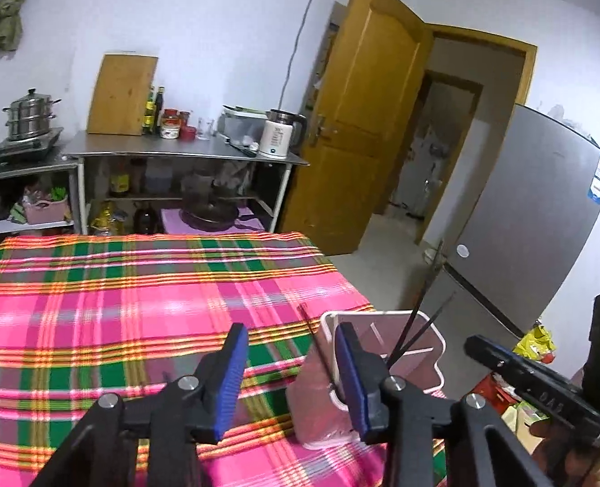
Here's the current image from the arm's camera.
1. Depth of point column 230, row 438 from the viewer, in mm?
243 mm
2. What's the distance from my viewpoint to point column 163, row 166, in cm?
132.1 cm
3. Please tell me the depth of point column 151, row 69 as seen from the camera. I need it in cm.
105.4 cm
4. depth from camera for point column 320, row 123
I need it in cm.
142.8 cm
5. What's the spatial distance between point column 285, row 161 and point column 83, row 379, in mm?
1257 mm
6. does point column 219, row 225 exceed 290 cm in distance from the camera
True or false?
false
